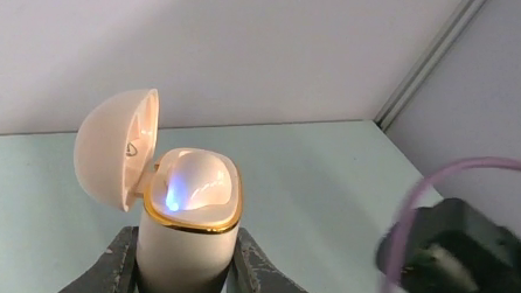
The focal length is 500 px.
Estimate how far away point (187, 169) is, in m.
0.111
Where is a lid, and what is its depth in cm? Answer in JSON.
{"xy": [116, 134], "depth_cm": 10.8}
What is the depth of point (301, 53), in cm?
81.2
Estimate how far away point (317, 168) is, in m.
0.854
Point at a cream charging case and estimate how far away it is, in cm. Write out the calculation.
Location: (188, 186)
Edge pixels: (114, 95), (220, 289)
Size in the image = sqrt((220 - 114)**2 + (289 - 95)**2) = 221 px
Physical size ~ 5.1 cm
Depth = focal length * physical size / size in the image = 500 * 5.1 / 221 = 11.5 cm
